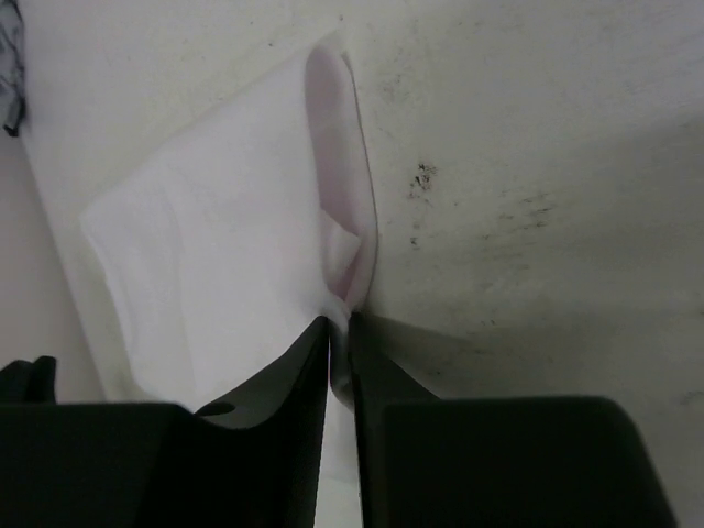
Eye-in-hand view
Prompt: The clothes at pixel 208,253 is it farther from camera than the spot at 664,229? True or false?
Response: true

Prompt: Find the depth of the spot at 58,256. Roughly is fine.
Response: about 718 mm

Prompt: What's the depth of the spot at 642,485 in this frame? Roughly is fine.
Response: about 30 mm

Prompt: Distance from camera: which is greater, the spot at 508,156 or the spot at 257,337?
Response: the spot at 257,337

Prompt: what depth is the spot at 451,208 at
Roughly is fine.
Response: about 111 mm

